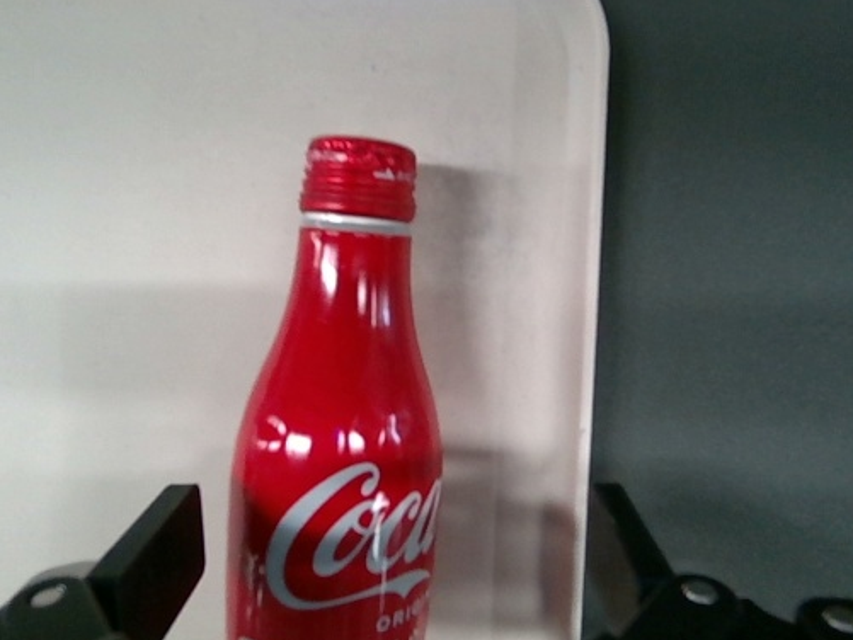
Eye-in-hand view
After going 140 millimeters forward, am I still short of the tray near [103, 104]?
No
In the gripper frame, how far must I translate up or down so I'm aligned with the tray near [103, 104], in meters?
up 0.099
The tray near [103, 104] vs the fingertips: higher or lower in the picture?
Higher
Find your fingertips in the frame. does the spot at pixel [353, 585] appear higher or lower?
Lower
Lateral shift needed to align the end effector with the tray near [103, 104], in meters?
left 0.095
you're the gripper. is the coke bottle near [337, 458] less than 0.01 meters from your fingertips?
No
